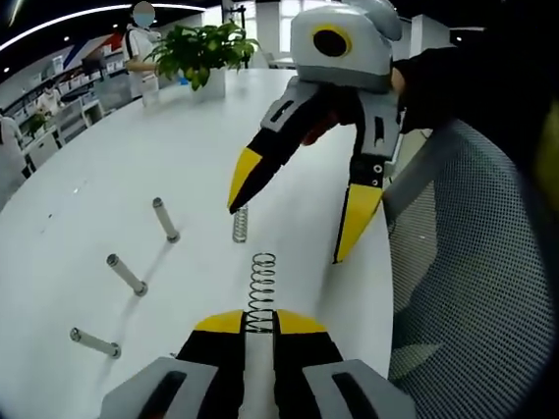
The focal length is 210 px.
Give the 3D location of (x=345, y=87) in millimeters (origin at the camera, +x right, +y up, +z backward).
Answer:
(54, 97, -139)

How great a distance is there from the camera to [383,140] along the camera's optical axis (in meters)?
0.121

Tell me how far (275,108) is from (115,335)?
261mm

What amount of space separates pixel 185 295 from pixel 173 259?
0.154ft

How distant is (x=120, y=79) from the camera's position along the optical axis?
1643 millimetres

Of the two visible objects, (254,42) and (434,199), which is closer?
(434,199)

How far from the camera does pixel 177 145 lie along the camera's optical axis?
1.282 feet

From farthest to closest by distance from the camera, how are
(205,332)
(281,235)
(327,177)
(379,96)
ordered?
(327,177), (281,235), (379,96), (205,332)

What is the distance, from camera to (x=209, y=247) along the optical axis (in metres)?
0.214

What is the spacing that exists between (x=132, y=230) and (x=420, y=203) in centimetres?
38.5

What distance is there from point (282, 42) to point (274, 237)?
480.4cm

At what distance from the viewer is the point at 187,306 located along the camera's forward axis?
163 millimetres

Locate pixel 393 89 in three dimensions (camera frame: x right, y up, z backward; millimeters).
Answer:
(91, 94, -125)

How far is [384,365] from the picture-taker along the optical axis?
127mm

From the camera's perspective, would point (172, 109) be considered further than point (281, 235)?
Yes

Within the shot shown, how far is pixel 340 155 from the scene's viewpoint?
368 mm

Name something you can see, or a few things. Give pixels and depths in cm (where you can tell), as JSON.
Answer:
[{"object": "potted plant", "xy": [205, 49], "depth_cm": 49.3}, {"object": "mesh chair", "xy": [464, 266]}]

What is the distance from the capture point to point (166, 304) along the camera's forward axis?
16.2cm
